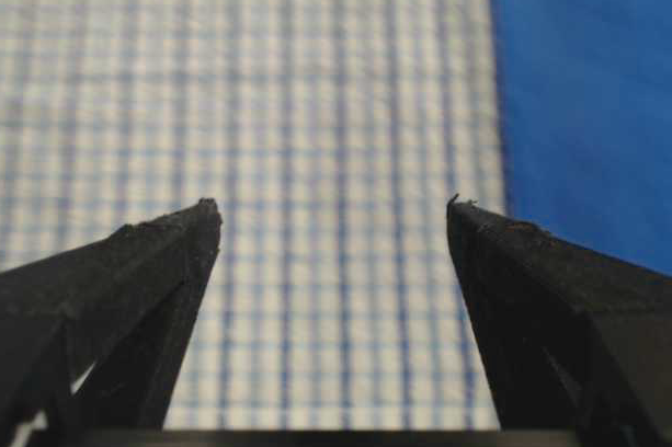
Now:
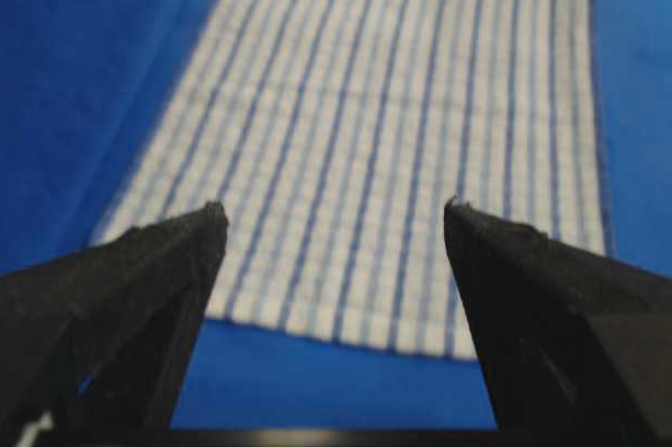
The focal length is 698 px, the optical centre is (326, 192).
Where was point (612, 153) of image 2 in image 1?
[515, 118]
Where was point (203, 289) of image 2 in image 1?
on the gripper
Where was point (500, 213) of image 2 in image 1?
[387, 228]
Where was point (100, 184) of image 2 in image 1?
out of view
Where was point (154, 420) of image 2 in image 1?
on the gripper
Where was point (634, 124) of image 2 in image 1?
[541, 67]
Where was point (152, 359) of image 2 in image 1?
on the gripper
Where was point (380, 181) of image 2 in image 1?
[243, 205]
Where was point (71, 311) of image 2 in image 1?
on the gripper
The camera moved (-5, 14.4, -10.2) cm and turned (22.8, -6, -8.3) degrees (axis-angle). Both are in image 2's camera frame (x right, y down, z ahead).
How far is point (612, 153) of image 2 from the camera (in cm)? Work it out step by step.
Match in image 1: (515, 118)
Lens distortion: small
With the camera's turn undone = (515, 118) rotated by (-22.8, 6, 8.3) degrees = (596, 441)
Shift in y = 441 - 153 = 288 px
Pixels from centre = 441 - 192 = 249 px
Depth = (focal length * move down - pixels from centre * move ahead) / shift = (698 * 14.4 - 249 * (-10.2)) / 288 = (10051.2 - (-2539.8)) / 288 = 12591 / 288 = 43.7 cm
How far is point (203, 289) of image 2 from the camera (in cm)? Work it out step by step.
Match in image 1: it moves with the camera, so can't triangulate
Depth: about 15.0 cm
